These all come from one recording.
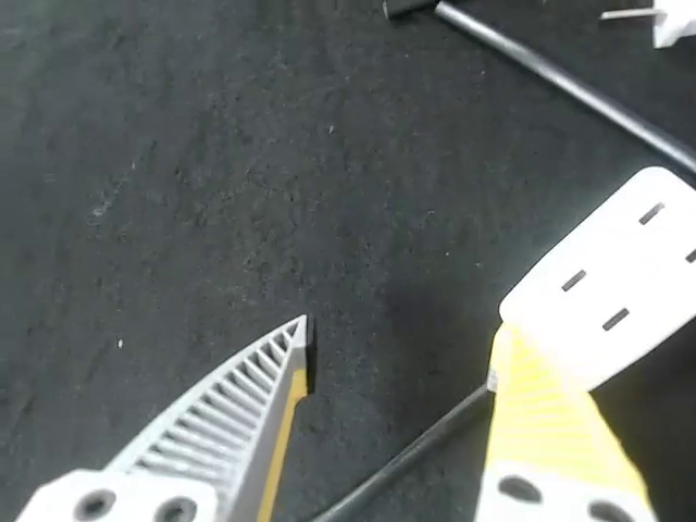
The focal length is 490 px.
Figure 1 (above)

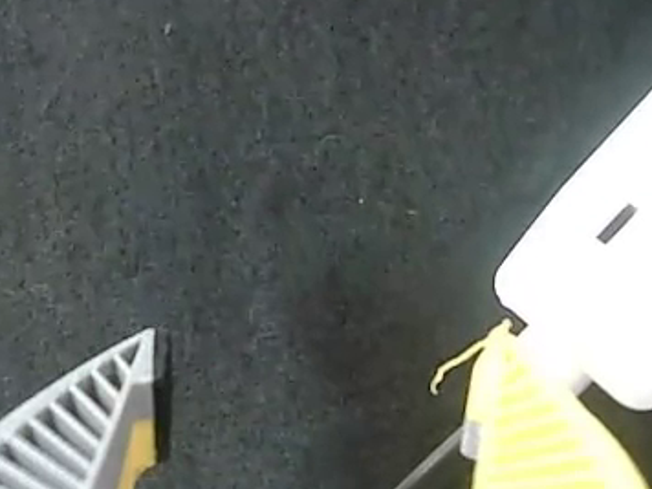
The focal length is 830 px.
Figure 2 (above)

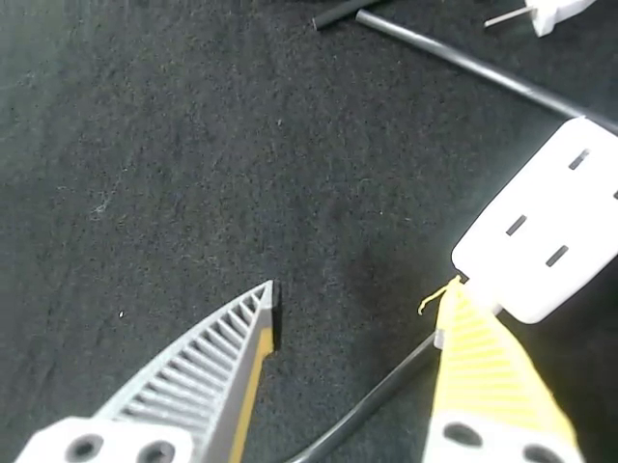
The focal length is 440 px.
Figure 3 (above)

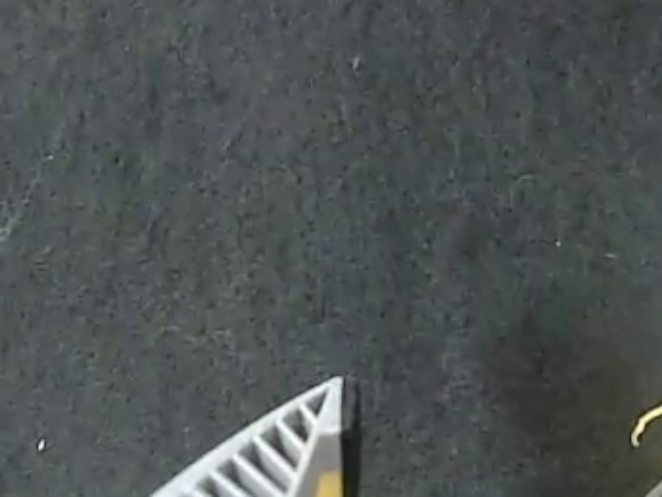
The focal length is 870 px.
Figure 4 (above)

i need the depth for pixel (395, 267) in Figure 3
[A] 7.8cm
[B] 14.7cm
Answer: [B] 14.7cm
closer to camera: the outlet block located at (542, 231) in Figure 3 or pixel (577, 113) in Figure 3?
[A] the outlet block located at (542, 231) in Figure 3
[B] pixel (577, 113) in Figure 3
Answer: [A] the outlet block located at (542, 231) in Figure 3
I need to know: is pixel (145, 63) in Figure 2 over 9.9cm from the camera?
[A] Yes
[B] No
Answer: [A] Yes
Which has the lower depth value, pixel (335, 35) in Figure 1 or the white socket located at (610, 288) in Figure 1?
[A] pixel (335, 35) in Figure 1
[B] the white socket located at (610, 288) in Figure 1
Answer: [B] the white socket located at (610, 288) in Figure 1
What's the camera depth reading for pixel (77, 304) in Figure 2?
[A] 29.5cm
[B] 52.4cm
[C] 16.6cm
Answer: [C] 16.6cm
